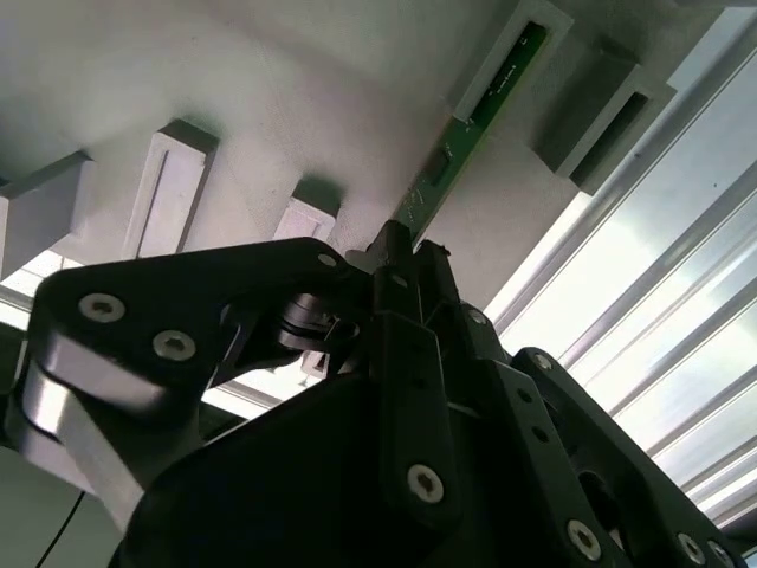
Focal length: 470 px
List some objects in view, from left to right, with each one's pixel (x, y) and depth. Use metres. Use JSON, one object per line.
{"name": "gray rectangular block", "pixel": [36, 210], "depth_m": 0.149}
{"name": "gray rectangular block", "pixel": [180, 157], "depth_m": 0.153}
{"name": "gray rectangular block", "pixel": [312, 208], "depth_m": 0.161}
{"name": "gray rectangular block", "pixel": [510, 21], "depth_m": 0.119}
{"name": "gray rectangular block", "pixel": [600, 121], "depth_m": 0.133}

